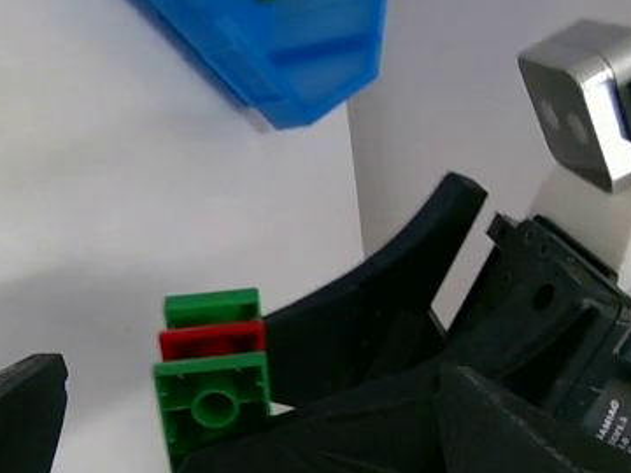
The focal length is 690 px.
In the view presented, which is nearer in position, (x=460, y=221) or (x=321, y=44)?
(x=460, y=221)

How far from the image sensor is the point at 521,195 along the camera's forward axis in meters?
0.760

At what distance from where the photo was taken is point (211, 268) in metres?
0.542

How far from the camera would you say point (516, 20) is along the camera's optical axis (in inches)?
29.03

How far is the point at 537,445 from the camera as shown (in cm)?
9.4

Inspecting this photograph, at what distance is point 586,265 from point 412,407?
0.059 m

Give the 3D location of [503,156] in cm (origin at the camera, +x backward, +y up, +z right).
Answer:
(-76.2, 8.4, 20.1)

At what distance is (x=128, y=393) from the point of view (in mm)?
450

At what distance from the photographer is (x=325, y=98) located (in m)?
0.572

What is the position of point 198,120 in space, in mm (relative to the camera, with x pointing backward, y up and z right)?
(-541, 90, -91)

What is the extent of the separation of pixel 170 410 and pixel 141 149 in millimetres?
317

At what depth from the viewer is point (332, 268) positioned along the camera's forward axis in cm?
73.6

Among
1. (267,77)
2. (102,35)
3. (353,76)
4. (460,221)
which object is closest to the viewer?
(460,221)

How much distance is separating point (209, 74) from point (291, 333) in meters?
0.361

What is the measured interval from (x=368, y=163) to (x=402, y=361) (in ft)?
1.947

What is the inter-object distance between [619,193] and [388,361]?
0.324ft

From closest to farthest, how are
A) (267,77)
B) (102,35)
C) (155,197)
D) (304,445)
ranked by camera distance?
(304,445) → (102,35) → (155,197) → (267,77)

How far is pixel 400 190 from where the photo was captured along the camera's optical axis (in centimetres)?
82.3

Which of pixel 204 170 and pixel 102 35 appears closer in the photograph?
pixel 102 35

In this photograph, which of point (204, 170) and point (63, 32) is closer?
point (63, 32)

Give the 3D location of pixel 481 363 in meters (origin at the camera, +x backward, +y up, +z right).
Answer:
(-0.177, -0.033, 0.042)

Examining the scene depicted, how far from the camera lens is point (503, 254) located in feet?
0.732
